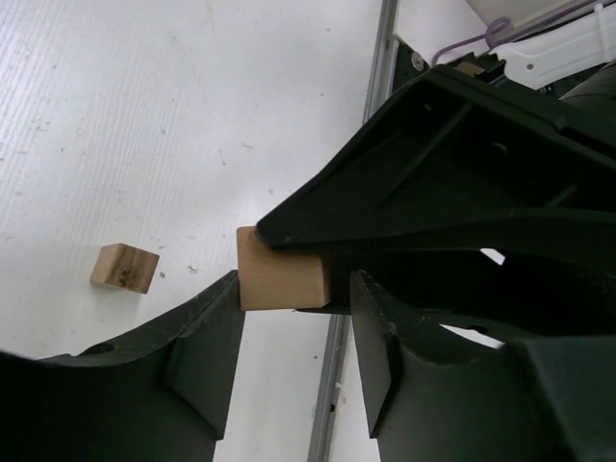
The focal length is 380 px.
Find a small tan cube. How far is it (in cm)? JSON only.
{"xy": [125, 267], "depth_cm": 26.0}
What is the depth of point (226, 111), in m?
0.38
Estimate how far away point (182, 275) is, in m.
0.34
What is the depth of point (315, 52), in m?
0.46
